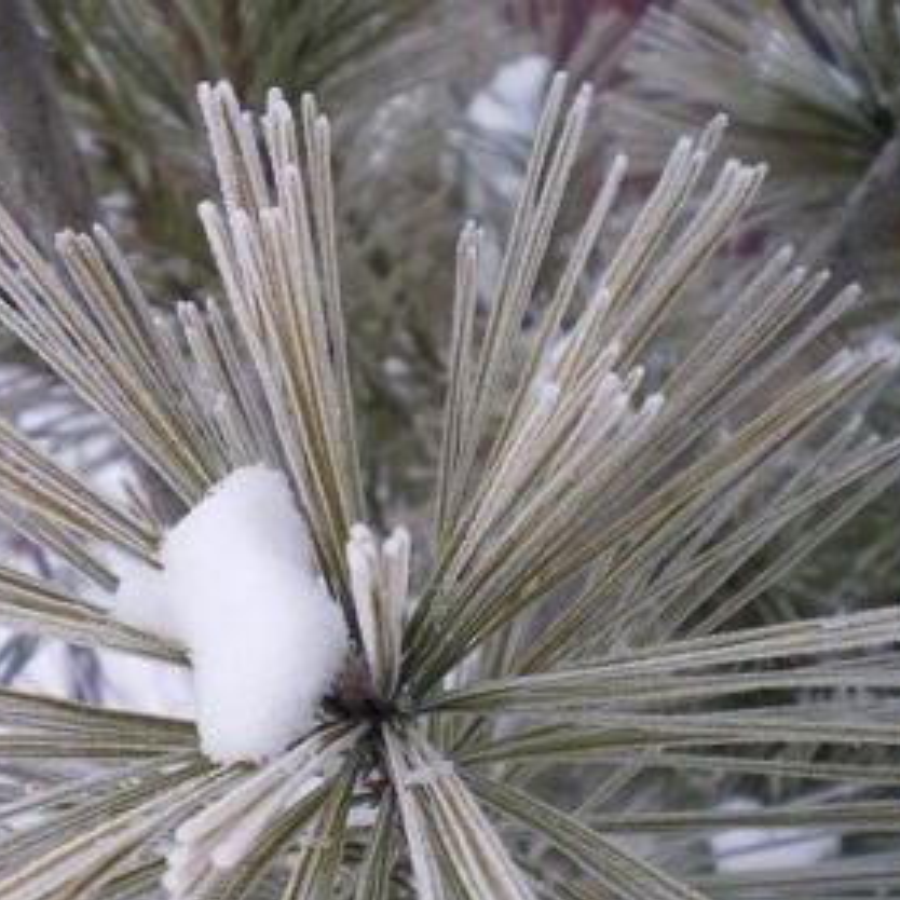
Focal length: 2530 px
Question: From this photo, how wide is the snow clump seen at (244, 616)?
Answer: It measures about 2.5 cm.

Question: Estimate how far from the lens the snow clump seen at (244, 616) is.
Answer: Somewhere near 29.5 cm.

